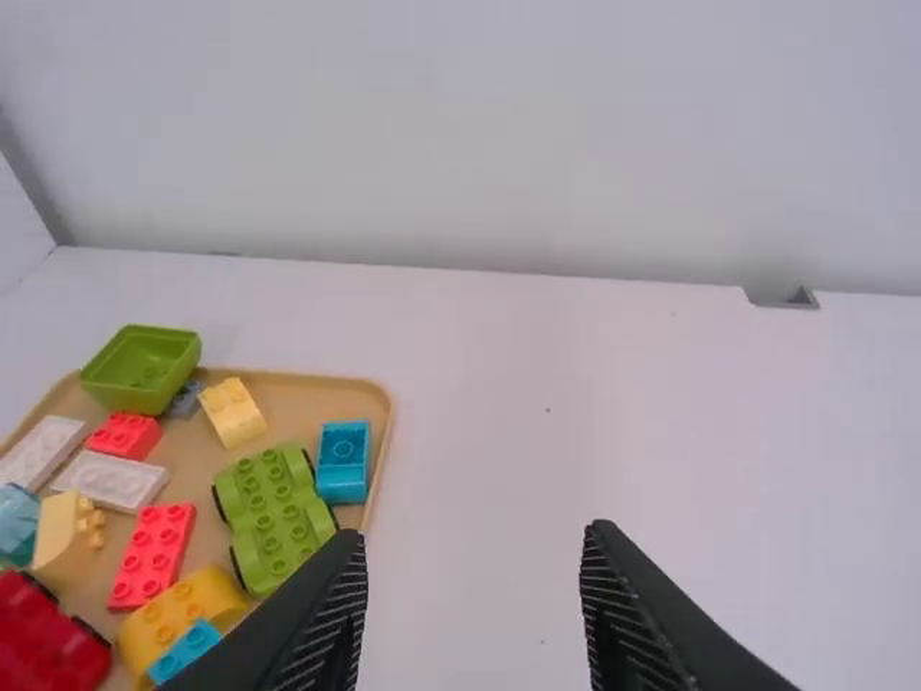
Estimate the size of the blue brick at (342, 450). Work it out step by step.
Physical size ≈ 5.6 cm
Edge pixels: (342, 422), (342, 504)
Apparent size = 504 - 422 = 82 px
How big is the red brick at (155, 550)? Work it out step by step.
Physical size ≈ 6.1 cm
Edge pixels: (136, 608), (171, 504)
Apparent size = √((171 - 136)² + (608 - 504)²) = 110 px
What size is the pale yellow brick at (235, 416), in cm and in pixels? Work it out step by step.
Physical size ≈ 5.0 cm
Edge pixels: (217, 384), (249, 441)
Apparent size = √((249 - 217)² + (441 - 384)²) = 65 px
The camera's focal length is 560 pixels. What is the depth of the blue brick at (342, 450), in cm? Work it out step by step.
Depth = focal length · physical size / apparent size = 560 · 5.6 / 82 = 38.2 cm
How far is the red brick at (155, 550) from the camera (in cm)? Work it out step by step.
Depth = focal length · physical size / apparent size = 560 · 6.1 / 110 = 31.1 cm
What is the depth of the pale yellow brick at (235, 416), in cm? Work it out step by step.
Depth = focal length · physical size / apparent size = 560 · 5.0 / 65 = 43.1 cm
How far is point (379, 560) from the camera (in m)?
0.35
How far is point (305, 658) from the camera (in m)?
0.07
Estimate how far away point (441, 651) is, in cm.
30.8
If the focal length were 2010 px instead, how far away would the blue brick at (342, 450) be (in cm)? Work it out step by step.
Depth = focal length · physical size / apparent size = 2010 · 5.6 / 82 = 137.3 cm
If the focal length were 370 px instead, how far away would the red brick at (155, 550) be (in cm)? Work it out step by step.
Depth = focal length · physical size / apparent size = 370 · 6.1 / 110 = 20.5 cm
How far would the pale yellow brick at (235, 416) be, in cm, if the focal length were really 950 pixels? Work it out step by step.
Depth = focal length · physical size / apparent size = 950 · 5.0 / 65 = 73.1 cm
